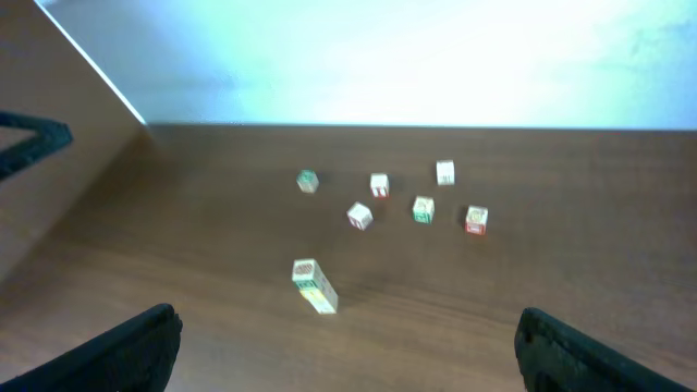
> gap between jaw tips and the plain-looking pale block seen at <313, 284>?
15.4 inches
